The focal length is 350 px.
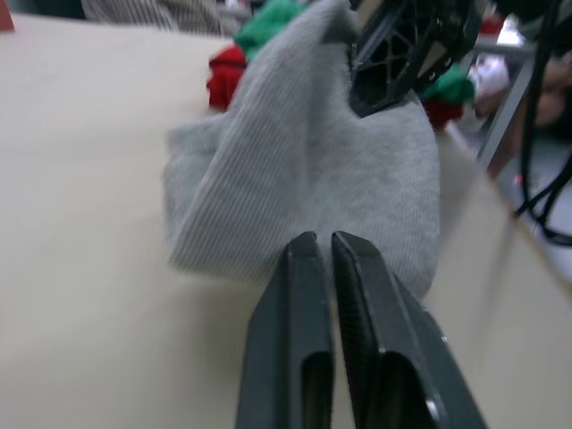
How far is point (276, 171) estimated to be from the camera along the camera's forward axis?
0.10m

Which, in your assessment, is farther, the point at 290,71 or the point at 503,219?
the point at 503,219

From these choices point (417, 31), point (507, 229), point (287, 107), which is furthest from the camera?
point (507, 229)

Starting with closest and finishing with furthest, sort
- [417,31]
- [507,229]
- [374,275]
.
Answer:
1. [374,275]
2. [417,31]
3. [507,229]

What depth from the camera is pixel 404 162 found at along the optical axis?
0.423 ft

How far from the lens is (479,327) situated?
0.15m

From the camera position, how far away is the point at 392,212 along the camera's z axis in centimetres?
11.6

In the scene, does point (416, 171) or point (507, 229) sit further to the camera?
point (507, 229)

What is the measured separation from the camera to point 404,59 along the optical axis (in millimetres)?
154

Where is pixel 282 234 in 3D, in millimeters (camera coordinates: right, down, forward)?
(-1, 6, 96)

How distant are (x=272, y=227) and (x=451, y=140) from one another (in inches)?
12.35

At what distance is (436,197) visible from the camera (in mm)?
121

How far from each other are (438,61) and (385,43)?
0.135 feet

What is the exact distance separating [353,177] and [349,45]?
0.06 meters

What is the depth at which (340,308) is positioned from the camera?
0.07 m

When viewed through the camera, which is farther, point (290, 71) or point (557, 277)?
point (557, 277)

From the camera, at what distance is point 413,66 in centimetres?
15.4

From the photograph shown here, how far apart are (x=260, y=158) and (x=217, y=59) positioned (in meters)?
0.27

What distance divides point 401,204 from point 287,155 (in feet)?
0.14

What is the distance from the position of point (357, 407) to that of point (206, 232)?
0.165 feet

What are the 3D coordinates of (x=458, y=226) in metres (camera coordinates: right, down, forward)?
(0.109, 0.008, 0.221)

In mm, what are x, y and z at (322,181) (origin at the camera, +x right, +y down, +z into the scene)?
(12, -11, 119)

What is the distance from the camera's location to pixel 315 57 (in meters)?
0.12
